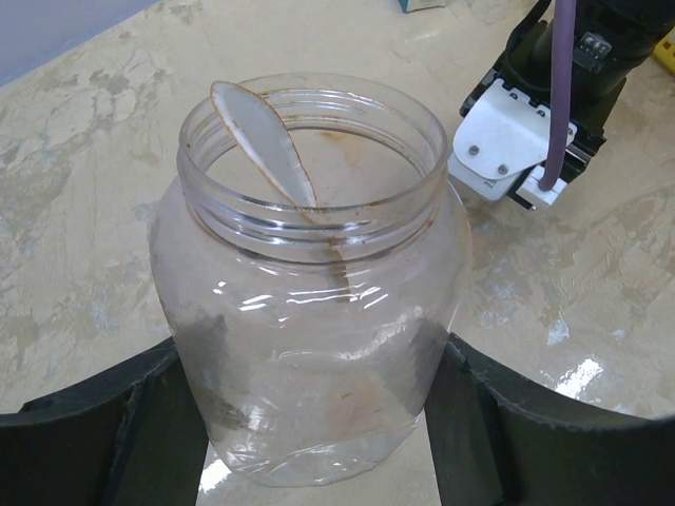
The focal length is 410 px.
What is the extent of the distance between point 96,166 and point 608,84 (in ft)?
1.41

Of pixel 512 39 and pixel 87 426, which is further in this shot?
pixel 512 39

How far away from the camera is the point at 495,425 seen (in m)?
0.07

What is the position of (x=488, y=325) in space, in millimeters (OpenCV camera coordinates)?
(115, 55, 327)

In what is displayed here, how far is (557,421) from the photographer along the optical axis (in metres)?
0.06

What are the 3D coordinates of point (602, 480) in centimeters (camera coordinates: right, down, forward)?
(3.1, 2.7, 4.8)

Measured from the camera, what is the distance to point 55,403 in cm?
7.5

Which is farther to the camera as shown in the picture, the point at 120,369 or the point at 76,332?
the point at 76,332

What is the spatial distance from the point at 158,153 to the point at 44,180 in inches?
4.41

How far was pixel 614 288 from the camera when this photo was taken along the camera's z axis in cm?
33.5

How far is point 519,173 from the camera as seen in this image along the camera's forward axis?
0.23m

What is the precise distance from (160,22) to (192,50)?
0.210 ft

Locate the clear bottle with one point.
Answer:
(316, 348)

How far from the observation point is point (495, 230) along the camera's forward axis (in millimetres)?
358

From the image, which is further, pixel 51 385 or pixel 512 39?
pixel 51 385

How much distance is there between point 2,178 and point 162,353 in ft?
1.39

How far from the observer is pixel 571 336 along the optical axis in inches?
12.65

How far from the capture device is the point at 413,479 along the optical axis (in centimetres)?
28.8
